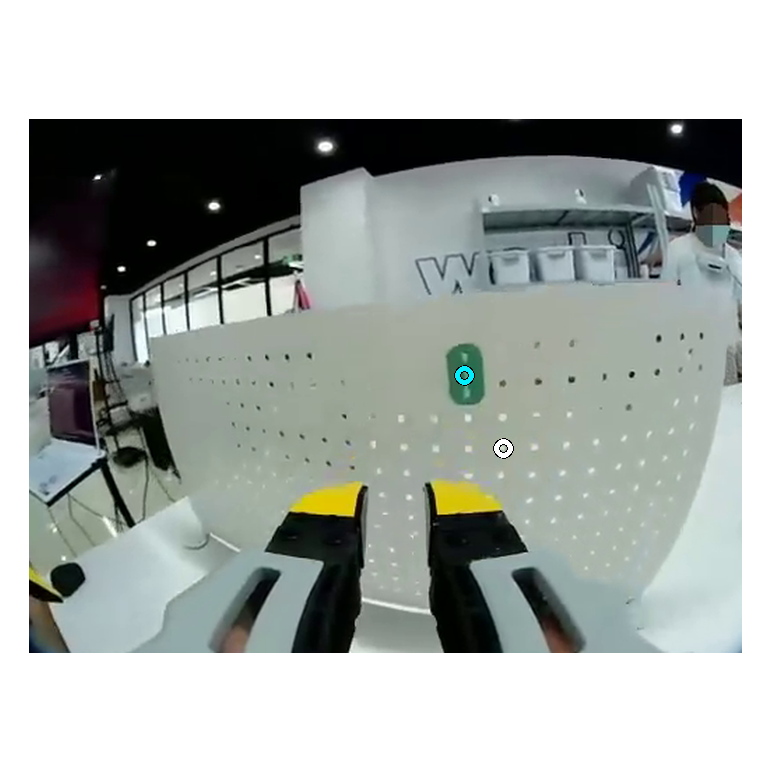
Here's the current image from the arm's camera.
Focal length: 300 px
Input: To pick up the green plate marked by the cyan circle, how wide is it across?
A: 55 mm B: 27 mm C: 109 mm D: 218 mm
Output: B
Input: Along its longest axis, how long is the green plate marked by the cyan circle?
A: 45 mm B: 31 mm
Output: A
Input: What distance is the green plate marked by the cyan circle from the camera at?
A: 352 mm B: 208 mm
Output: B
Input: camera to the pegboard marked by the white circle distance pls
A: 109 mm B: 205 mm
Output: B
